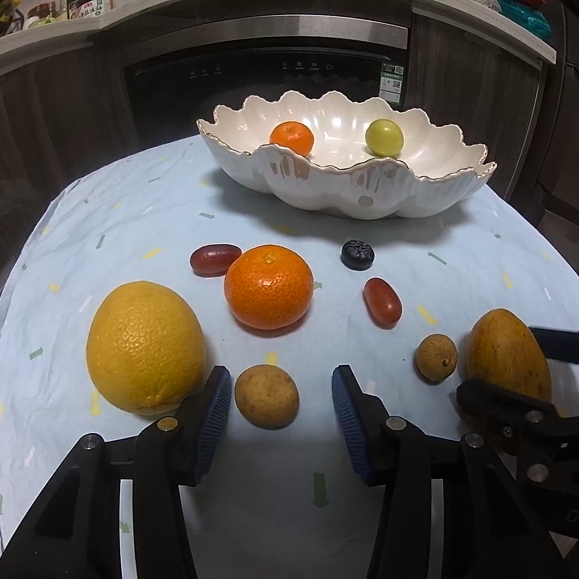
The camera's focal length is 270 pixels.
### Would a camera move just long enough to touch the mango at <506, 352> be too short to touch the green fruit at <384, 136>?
yes

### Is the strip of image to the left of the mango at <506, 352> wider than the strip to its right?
yes

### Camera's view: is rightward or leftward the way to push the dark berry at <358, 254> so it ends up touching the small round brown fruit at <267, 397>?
leftward

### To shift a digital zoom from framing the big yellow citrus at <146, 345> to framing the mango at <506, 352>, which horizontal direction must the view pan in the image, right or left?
right

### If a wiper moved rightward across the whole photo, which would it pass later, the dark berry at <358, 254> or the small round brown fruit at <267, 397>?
the dark berry

